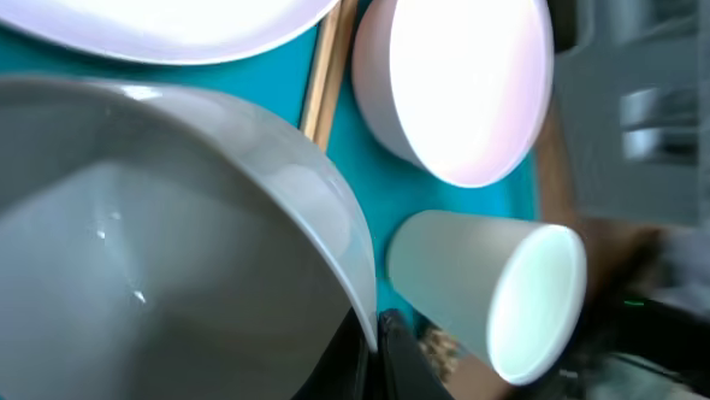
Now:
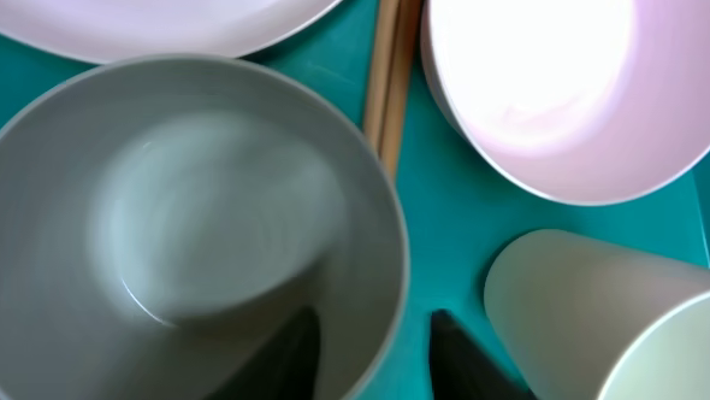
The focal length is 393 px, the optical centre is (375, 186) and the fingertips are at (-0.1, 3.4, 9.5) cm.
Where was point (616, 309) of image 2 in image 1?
[485, 252]
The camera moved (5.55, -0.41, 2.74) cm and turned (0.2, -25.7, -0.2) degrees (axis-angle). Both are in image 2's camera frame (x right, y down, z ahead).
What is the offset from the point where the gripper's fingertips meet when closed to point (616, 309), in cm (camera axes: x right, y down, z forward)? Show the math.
Match in image 1: (485, 252)
Lens distortion: small
Corrected for the turn = (485, 252) rotated by (-0.2, 25.7, 0.2) degrees = (721, 273)
Parallax in x = 721 − 616 = 105 px
Pixels from centre = 721 − 375 = 346 px
Depth = (focal length × move right − pixels from centre × move ahead) ÷ parallax = (393 × 5.55 − 346 × 2.74) ÷ 105 = (2181.15 − 948.04) ÷ 105 = 1233.11 ÷ 105 = 11.7 cm
Right of the camera = (x − centre x) × depth ÷ focal length = (616 − 375) × 11.7 ÷ 393 = 7.2 cm
Down from the camera = (y − centre y) × depth ÷ focal length = (309 − 186) × 11.7 ÷ 393 = 3.7 cm
From the fingertips = (right, down, depth) − fingertips = (7.2, 3.7, 11.7) − (-0.1, 3.4, 9.5) = (7.3, 0.3, 2.2) cm
Would closing now pinch that exact spot? no
